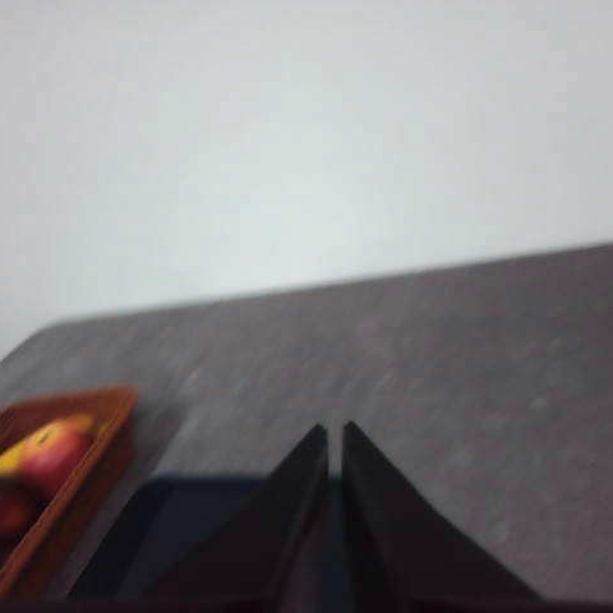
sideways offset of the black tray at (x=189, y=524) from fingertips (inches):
left 4.9
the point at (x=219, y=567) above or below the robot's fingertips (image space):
below
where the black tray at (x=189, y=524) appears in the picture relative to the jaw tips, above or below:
below
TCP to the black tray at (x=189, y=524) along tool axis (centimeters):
29.8
